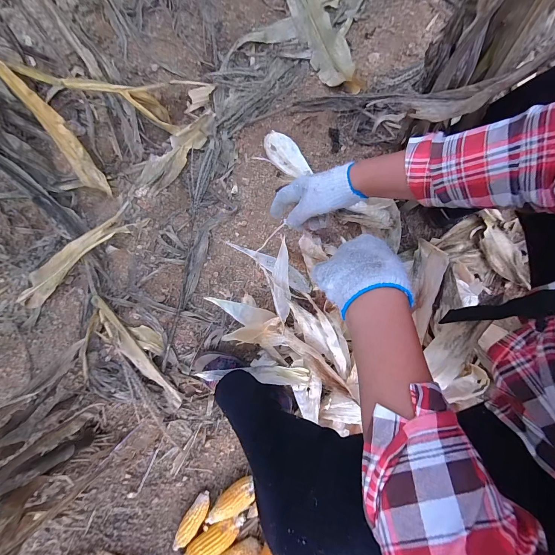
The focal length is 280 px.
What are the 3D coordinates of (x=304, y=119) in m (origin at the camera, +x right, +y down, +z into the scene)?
(0.074, -0.430, 0.776)

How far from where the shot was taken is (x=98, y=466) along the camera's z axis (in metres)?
0.595

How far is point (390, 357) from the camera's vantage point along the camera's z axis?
229mm

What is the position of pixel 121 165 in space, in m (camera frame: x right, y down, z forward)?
(-0.437, -0.314, 0.796)

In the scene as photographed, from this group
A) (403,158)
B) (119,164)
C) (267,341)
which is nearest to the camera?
(403,158)

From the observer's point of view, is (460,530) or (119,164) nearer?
(460,530)

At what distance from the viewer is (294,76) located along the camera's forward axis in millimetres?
856

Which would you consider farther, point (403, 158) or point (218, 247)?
point (218, 247)

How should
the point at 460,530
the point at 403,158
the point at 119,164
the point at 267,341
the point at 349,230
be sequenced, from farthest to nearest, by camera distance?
the point at 119,164, the point at 349,230, the point at 267,341, the point at 403,158, the point at 460,530

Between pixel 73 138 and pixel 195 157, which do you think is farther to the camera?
pixel 195 157

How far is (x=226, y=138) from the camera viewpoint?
81.8cm

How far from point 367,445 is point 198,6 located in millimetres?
1100

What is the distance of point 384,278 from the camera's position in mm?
265

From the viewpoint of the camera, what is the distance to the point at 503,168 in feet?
0.933

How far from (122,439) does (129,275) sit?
1.243 ft

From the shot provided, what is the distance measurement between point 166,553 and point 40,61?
4.144 ft

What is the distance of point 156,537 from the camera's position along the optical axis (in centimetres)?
62.8

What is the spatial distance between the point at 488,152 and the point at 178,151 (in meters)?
0.752

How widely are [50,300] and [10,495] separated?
0.461m

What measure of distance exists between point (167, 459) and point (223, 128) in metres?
0.868

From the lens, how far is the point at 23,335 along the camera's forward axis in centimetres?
72.7

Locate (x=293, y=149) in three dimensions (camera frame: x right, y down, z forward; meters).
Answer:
(0.040, -0.324, 0.722)

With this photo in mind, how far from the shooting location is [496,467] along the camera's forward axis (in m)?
0.419
